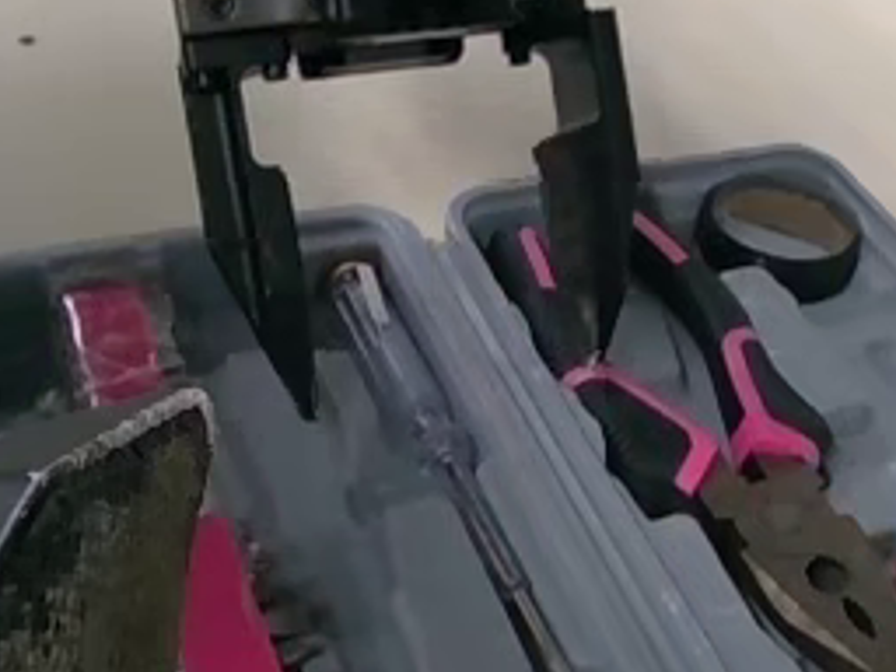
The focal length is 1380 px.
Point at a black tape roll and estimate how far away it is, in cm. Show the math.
Location: (771, 225)
Endpoints: (701, 205), (855, 263)
Size in the image = sqrt((855 - 701)^2 + (263 - 205)^2) = 165 px
Real size: about 4.3 cm
Distance = focal length * real size / size in the image = 1380 * 4.3 / 165 = 36.0 cm
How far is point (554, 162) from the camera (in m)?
0.310
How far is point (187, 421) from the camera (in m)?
0.097
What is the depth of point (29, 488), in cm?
7.3
